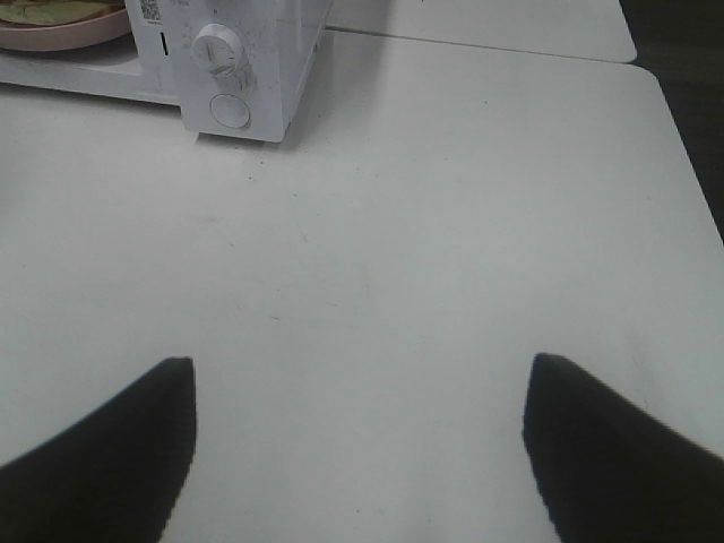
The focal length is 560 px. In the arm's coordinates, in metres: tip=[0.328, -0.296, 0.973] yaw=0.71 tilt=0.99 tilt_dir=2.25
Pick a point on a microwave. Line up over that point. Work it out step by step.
Microwave: at (230, 61)
Going straight down, the gripper lands: below the image
Gap right in the image ≈ -0.089 m
Gap up in the image ≈ 0.339 m
Image right, in the arm's axes = (cos(yaw), sin(yaw)) = (cos(0.71), sin(0.71)) = (0.758, 0.652)
Image up, in the arm's axes = (-sin(yaw), cos(yaw)) = (-0.652, 0.758)
Move = gap right · image right + gap up · image up = -0.089 · (0.758, 0.652) + 0.339 · (-0.652, 0.758) = (-0.288, 0.199) m
Goal = tip + move = (0.328, -0.296) + (-0.288, 0.199) = (0.040, -0.097) m
Distance to move = √((-0.288)² + 0.199²) = 0.350 m
Lined up before the move (within 0.02 m)? 0.350 ≥ 0.02, so no
